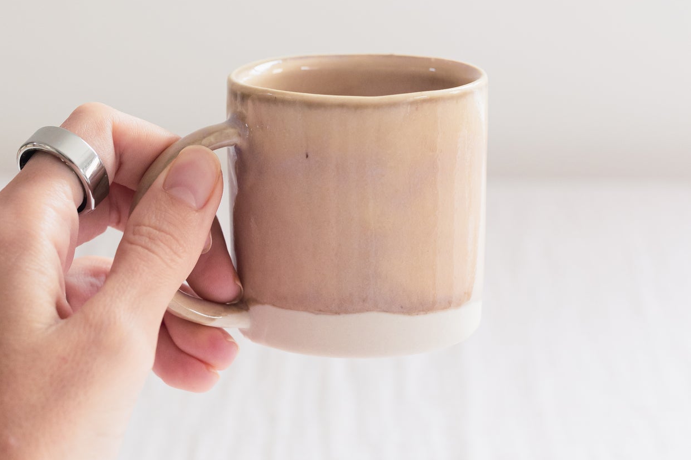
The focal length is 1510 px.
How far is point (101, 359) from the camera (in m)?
0.392
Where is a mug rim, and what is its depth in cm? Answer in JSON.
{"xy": [354, 99], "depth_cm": 40.5}
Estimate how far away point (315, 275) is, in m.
0.420
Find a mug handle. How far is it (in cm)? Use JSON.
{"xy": [149, 178], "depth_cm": 44.3}
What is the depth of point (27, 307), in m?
0.394
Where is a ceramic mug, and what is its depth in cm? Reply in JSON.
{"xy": [352, 202], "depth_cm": 41.2}
